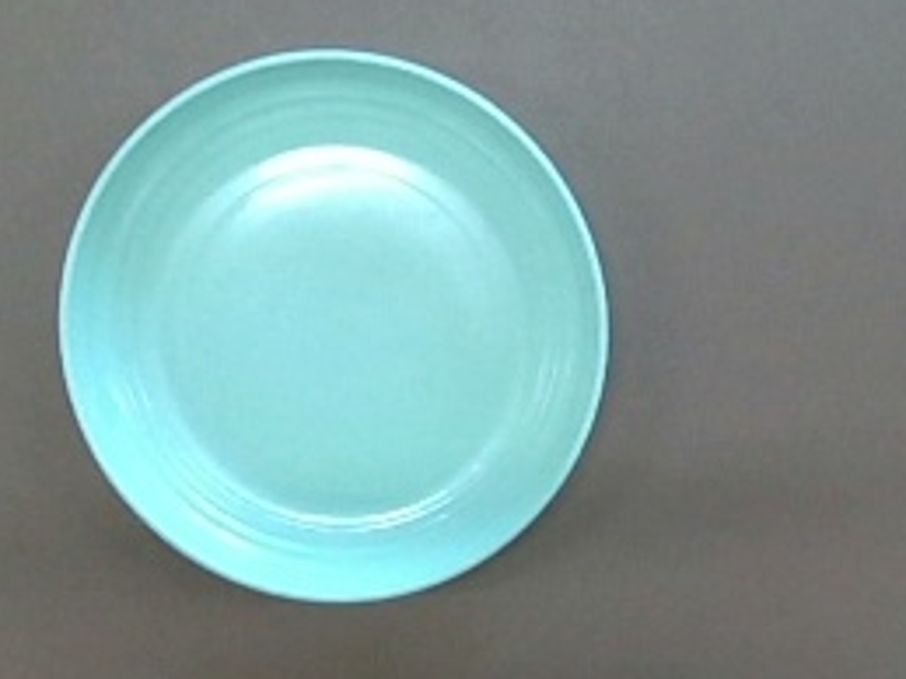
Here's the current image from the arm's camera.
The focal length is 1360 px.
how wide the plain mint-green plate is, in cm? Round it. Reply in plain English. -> Probably around 20cm.
